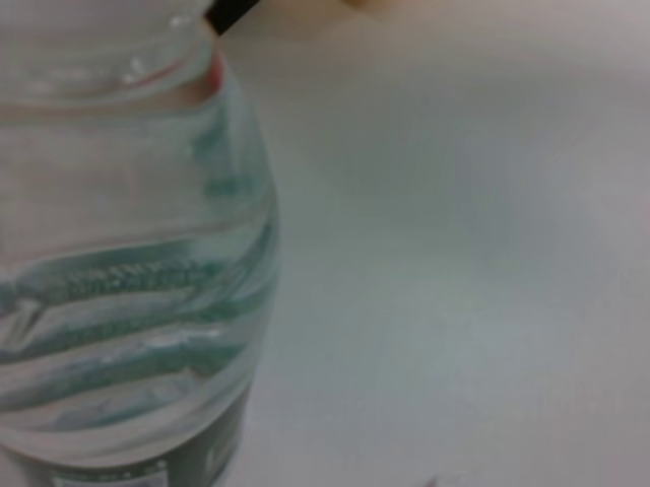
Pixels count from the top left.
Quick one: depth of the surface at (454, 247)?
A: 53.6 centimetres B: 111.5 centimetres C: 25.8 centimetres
C: 25.8 centimetres
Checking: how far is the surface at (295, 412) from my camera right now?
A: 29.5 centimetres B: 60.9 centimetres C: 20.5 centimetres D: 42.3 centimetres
C: 20.5 centimetres
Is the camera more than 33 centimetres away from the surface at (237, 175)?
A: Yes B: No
B: No
